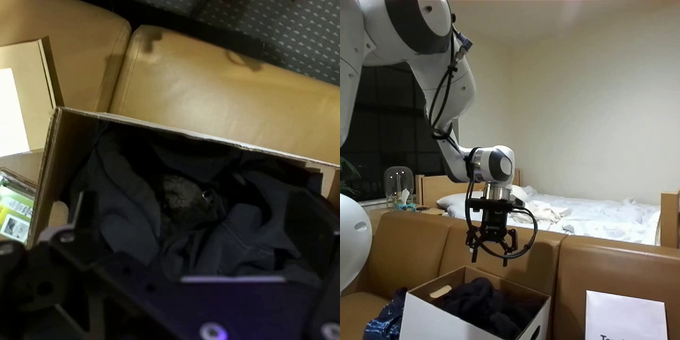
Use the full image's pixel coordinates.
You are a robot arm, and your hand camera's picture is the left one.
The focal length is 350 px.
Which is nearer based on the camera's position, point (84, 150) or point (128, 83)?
point (84, 150)

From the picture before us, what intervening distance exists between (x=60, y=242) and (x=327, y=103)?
629 millimetres

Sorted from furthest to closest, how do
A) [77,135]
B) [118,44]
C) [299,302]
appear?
[118,44] → [77,135] → [299,302]

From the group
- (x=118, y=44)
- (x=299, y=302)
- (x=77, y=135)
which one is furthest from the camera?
(x=118, y=44)

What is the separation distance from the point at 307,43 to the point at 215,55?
0.648 m

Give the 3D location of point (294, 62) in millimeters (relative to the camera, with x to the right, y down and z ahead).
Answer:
(380, -331, 1121)

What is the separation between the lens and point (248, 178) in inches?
14.74

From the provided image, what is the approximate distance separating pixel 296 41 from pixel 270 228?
0.959 meters

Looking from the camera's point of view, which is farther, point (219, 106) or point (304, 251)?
point (219, 106)

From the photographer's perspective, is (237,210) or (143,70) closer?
(237,210)

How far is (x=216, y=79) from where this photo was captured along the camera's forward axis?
0.606 meters

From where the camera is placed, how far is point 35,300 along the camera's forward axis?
0.109m

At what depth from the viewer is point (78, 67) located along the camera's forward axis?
0.559 m

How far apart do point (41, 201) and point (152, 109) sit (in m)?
0.317

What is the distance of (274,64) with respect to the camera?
1108 millimetres

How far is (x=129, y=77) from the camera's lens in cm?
58.9

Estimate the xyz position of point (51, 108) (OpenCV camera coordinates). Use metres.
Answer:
(-0.181, -0.094, 0.513)

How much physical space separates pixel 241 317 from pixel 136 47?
56.9 cm

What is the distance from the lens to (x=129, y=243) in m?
0.351

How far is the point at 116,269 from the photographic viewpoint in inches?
3.55

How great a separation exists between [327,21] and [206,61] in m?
0.740

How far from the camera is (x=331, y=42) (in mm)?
1147

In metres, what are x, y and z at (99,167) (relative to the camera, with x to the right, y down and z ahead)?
(-0.070, -0.003, 0.332)
